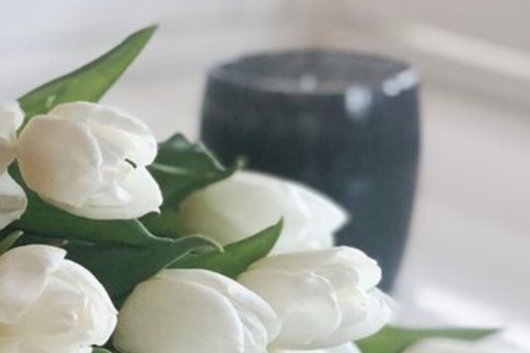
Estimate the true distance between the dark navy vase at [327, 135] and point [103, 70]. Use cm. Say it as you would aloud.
Twenty-two centimetres

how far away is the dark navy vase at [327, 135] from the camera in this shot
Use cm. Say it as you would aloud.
One hundred seventeen centimetres

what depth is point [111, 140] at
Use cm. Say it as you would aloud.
Eighty-six centimetres

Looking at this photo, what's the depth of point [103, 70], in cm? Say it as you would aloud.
Ninety-seven centimetres

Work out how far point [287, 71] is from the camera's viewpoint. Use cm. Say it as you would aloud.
One hundred twenty-three centimetres

